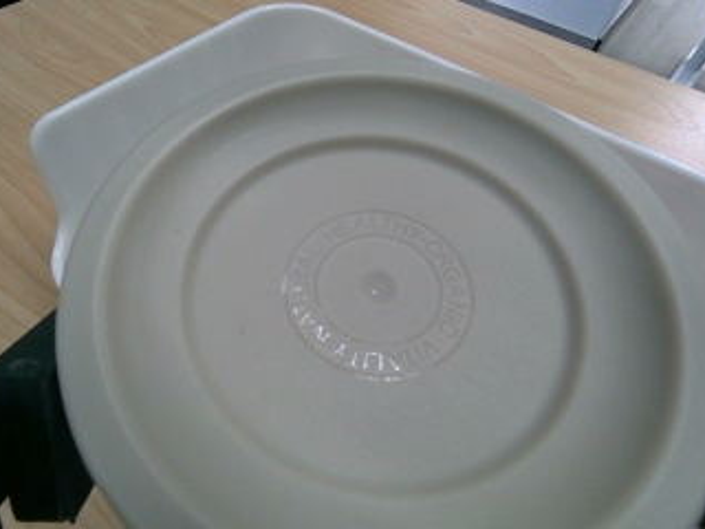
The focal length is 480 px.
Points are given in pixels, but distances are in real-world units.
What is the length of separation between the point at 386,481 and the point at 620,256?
5.0 centimetres

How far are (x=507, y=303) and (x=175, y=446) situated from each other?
53mm

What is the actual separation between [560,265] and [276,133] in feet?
0.17

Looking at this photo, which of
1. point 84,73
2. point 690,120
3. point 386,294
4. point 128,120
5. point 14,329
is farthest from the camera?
point 690,120

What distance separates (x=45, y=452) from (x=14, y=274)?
192 millimetres

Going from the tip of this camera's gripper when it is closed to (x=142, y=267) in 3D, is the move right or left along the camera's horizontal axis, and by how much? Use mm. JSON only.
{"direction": "left", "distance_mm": 30}

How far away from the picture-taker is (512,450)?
6.6cm

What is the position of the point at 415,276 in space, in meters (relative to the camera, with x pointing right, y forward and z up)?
(0.010, 0.078, -0.002)

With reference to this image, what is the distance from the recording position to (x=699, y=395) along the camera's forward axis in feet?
0.22

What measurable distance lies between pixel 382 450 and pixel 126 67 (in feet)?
1.10

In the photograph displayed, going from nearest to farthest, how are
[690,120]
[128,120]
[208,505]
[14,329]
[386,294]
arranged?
[208,505]
[386,294]
[128,120]
[14,329]
[690,120]

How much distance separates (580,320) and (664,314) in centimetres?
1.1

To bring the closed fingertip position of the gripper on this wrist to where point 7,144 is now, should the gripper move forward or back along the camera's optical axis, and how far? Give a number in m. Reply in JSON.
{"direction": "forward", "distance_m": 0.147}

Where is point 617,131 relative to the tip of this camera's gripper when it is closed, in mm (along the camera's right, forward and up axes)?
(175, 216, 94)

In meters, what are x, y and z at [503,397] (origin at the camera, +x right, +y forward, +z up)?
(0.021, 0.070, -0.019)

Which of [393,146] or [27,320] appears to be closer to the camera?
[393,146]

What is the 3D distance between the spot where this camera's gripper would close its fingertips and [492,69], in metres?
0.31

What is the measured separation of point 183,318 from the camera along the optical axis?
6.9 cm

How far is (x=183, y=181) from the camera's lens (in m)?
0.08

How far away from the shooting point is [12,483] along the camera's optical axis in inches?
2.38

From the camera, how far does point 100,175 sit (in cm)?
16.5

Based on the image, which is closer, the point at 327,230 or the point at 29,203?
the point at 327,230

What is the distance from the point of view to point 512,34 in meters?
0.39

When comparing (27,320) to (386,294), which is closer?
(386,294)

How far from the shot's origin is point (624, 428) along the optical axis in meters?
0.07

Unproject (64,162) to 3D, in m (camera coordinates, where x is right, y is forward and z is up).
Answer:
(-0.095, 0.150, 0.034)

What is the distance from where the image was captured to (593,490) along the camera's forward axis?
6.2 centimetres
